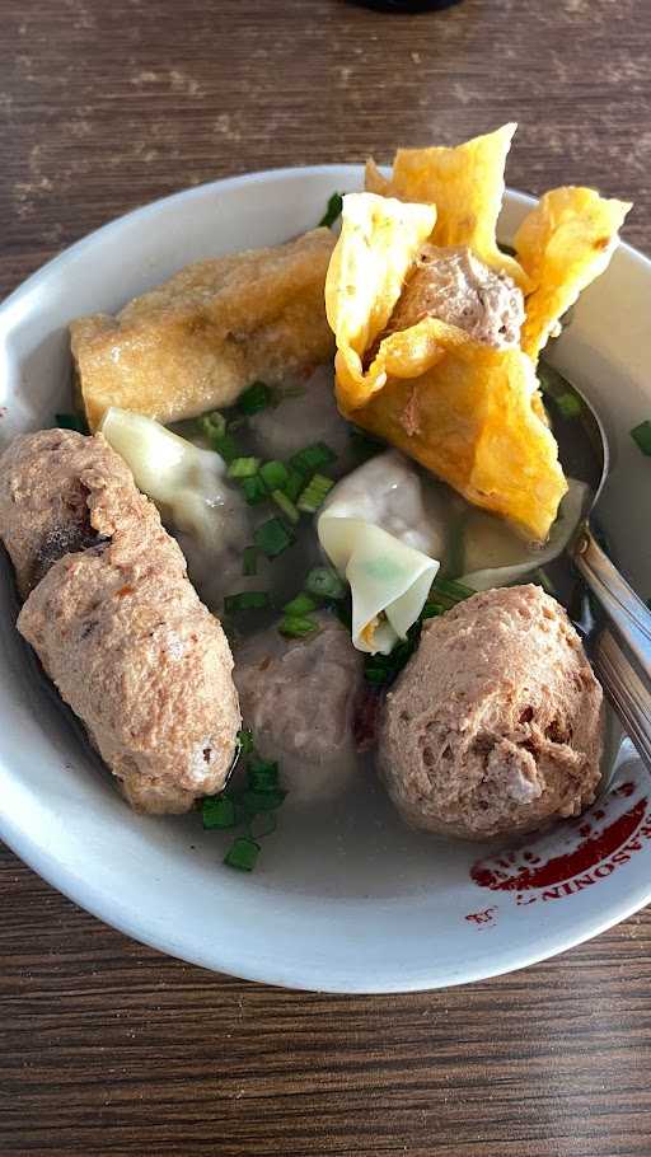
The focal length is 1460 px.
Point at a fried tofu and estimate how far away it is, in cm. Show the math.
Pixel: (207, 333)
Endpoints: (78, 387), (324, 280)
Apparent span = √((324 − 78)² + (387 − 280)²) = 268 px
Physical span ≈ 6.9 cm
Distance from the camera = focal length × physical span ÷ apparent span = 1460 × 6.9 ÷ 268 = 37.6 cm
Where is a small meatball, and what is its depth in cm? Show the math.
Pixel: (493, 718)
Endpoints: (453, 833), (539, 589)
Apparent span = √((539 − 453)² + (833 − 589)²) = 259 px
Physical span ≈ 5.6 cm
Distance from the camera = focal length × physical span ÷ apparent span = 1460 × 5.6 ÷ 259 = 31.6 cm
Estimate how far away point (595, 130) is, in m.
0.470
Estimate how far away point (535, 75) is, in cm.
48.5
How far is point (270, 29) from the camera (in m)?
0.489
